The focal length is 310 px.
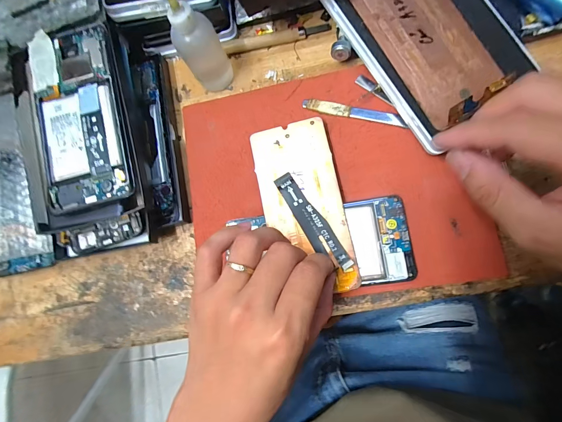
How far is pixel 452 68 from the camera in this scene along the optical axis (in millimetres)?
251

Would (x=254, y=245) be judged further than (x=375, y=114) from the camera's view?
No

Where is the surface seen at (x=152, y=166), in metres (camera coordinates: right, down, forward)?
(-0.121, -0.041, 0.287)

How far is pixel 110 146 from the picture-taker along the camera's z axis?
247 mm

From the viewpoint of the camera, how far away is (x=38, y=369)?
97.1 cm

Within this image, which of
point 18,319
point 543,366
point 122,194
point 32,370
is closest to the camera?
point 122,194

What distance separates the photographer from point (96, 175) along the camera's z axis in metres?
0.247

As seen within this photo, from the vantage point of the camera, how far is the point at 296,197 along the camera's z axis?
26.5 cm

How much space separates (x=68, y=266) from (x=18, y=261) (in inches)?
1.55

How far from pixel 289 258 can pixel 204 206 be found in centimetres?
11.8

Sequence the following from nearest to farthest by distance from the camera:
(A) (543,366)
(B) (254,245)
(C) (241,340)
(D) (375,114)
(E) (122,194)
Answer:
(C) (241,340) < (B) (254,245) < (E) (122,194) < (D) (375,114) < (A) (543,366)

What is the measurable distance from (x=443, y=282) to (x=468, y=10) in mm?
223

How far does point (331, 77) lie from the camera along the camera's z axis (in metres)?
0.287

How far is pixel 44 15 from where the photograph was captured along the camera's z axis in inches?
9.51

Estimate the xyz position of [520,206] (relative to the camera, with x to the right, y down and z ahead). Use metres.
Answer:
(0.132, -0.003, 0.169)

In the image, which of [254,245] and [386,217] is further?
[386,217]

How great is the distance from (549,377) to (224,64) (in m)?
0.862

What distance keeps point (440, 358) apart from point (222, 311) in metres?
0.328

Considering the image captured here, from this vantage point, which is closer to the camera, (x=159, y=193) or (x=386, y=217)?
(x=386, y=217)

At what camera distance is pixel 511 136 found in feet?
0.512

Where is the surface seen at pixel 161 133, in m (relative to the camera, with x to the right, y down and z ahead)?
(-0.115, -0.074, 0.294)

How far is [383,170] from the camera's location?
26.8 cm

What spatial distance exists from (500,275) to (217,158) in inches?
10.31
